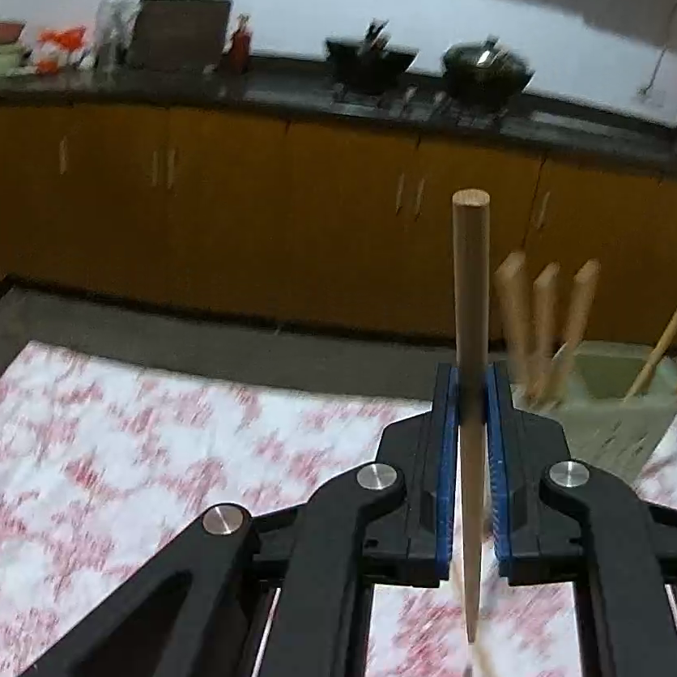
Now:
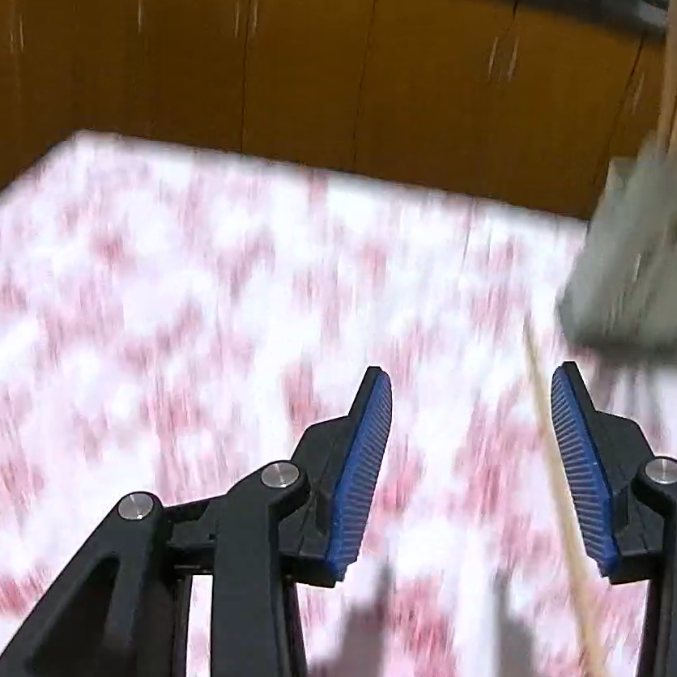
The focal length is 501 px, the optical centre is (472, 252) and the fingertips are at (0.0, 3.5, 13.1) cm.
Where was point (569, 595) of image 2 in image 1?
out of view
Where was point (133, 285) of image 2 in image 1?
[114, 513]
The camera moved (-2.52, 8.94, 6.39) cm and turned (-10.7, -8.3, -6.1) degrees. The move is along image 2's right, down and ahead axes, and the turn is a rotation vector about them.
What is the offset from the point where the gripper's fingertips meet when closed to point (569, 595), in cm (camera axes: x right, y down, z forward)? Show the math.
Same point in image 1: out of view, so can't triangulate
Estimated depth ≈ 18.2 cm
Right of the camera ≈ 4.4 cm
Down from the camera ≈ 15.3 cm
Offset = (right, down, depth) − fingertips = (4.4, 15.3, 18.2) − (0.0, 3.5, 13.1) = (4.4, 11.8, 5.1) cm
Would closing now pinch that exact spot? no
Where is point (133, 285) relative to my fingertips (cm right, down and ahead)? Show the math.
Same point in image 1: (114, 513)
Lens distortion: too large to triangulate
Estimated depth ≈ 26.5 cm
Right of the camera ≈ -21.6 cm
Down from the camera ≈ 2.1 cm
Offset = (right, down, depth) − fingertips = (-21.6, 2.1, 26.5) − (0.0, 3.5, 13.1) = (-21.6, -1.4, 13.4) cm
Would closing now pinch that exact spot? no
